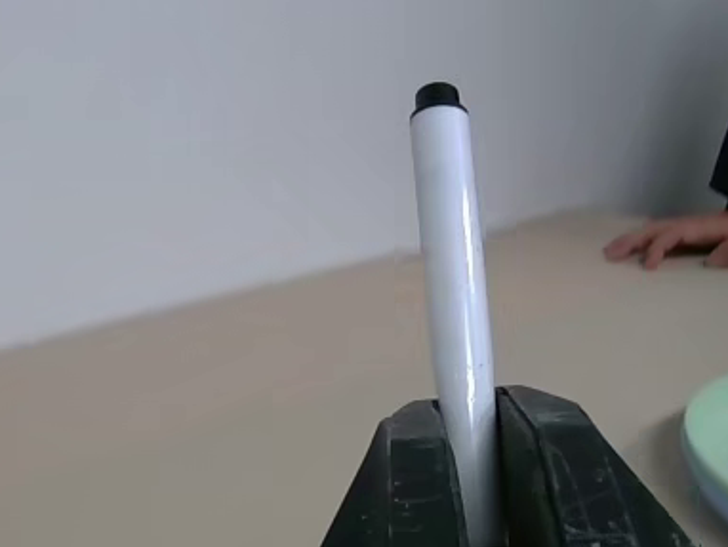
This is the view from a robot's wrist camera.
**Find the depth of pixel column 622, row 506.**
About 66 mm.

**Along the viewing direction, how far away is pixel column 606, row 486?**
About 68 mm.

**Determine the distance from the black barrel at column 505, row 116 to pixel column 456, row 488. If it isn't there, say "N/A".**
N/A

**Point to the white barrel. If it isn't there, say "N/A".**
column 452, row 296

